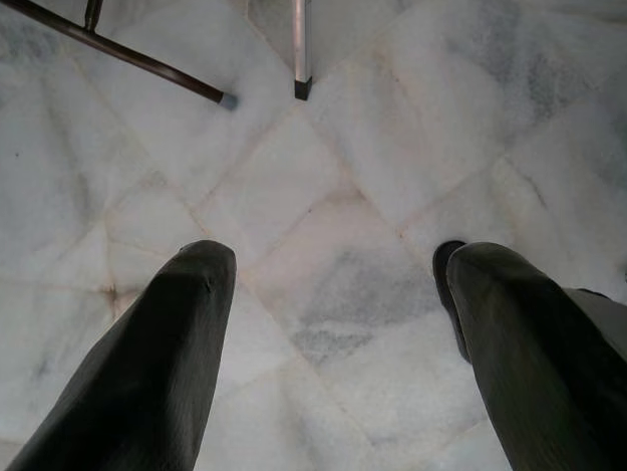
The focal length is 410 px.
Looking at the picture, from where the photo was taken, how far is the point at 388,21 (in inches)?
25.29

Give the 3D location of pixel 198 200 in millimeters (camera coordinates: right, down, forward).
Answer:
(-199, -60, 703)

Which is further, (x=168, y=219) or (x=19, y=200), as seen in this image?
(x=19, y=200)

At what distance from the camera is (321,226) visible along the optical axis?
2.180ft

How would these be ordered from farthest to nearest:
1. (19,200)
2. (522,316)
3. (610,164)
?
1. (19,200)
2. (610,164)
3. (522,316)

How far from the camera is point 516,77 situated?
2.009 feet

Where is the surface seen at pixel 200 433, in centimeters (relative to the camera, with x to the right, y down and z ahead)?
(-2.2, 3.8, 7.7)

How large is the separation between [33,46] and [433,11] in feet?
2.436

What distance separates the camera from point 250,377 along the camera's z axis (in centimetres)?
69.4

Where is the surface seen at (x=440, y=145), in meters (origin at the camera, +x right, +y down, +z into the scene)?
(0.198, -0.140, 0.631)

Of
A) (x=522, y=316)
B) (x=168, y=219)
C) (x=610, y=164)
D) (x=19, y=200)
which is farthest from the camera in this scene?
(x=19, y=200)

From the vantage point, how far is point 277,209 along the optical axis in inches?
26.65

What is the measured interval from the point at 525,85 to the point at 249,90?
434 mm

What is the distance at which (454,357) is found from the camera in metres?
0.633

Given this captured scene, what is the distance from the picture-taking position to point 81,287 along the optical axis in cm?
76.0

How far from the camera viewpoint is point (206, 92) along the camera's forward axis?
0.639m

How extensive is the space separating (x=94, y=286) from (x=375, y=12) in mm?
686

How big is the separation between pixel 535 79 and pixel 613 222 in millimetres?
241

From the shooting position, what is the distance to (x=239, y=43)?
2.244ft

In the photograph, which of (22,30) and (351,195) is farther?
(22,30)

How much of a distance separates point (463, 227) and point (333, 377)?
31.8cm

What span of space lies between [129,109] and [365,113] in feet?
1.379

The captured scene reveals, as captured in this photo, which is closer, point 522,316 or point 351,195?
point 522,316
